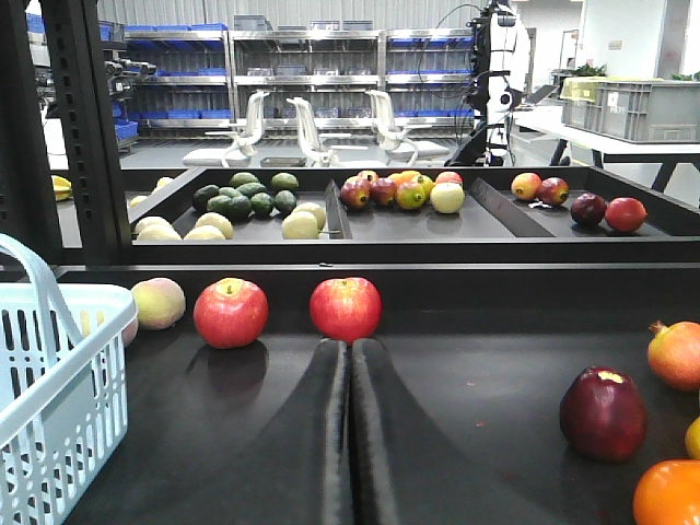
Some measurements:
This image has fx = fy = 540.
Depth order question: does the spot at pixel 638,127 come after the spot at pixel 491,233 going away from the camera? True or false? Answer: true
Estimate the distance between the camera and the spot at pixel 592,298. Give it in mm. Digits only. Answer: 843
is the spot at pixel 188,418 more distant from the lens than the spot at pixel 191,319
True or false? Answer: false
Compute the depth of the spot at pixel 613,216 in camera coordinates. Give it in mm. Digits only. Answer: 1185
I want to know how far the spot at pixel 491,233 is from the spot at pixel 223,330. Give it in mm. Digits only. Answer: 726
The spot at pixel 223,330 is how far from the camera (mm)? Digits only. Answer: 700
